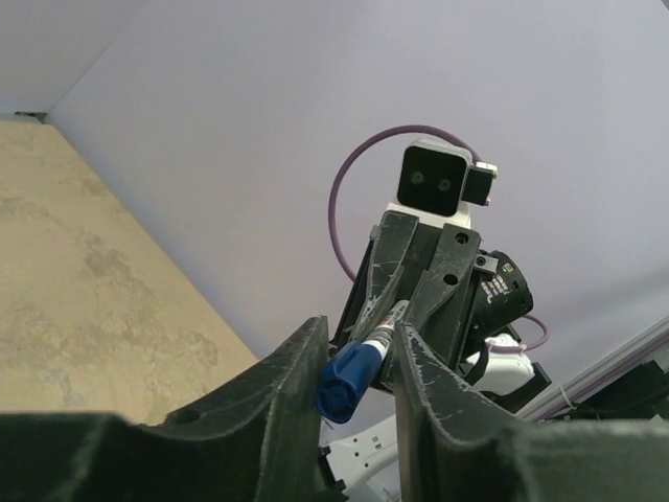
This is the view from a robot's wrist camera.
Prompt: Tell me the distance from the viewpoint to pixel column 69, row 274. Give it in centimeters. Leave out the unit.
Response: 69.0

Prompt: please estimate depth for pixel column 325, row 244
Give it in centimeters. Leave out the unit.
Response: 85.4

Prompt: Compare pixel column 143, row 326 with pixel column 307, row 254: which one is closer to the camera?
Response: pixel column 143, row 326

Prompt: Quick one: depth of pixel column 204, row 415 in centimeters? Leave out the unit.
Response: 7.4

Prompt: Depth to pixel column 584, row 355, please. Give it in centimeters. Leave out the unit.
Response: 76.9

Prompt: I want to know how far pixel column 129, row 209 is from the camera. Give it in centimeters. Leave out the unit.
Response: 92.1

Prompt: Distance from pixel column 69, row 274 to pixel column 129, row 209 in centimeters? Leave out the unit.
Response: 25.8

